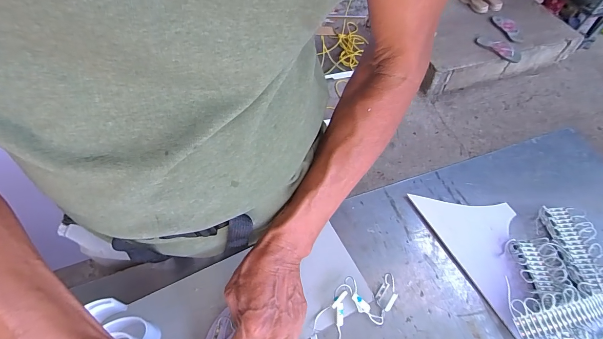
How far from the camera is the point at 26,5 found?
0.484 feet

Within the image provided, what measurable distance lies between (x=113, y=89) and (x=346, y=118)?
0.690 ft

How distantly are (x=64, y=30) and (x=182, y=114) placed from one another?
0.076 meters

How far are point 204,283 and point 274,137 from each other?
245 mm

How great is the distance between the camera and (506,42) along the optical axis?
1.629 metres

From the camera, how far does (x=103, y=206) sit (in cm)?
23.4

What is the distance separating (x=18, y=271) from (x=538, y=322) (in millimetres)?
544

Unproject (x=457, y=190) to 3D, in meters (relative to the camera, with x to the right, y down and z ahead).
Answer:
(0.256, 0.035, 0.504)

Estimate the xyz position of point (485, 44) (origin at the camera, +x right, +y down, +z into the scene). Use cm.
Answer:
(101.1, -68.1, 171.3)

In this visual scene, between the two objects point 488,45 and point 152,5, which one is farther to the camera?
point 488,45

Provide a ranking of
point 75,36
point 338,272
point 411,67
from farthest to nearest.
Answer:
point 338,272, point 411,67, point 75,36

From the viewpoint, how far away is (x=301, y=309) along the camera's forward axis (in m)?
0.331

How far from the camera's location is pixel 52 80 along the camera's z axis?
190 mm

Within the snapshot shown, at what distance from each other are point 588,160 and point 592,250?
19.9 cm

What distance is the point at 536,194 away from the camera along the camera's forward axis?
51.2 cm

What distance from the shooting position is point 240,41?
20.3cm

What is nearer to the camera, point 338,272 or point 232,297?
point 232,297

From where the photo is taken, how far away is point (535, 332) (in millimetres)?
376

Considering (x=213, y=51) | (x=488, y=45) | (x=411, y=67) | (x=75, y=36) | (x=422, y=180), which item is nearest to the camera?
(x=75, y=36)

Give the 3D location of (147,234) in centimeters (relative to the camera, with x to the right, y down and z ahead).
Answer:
(-13.1, 5.6, 26.1)

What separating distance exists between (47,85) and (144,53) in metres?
0.069

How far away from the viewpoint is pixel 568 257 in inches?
17.37
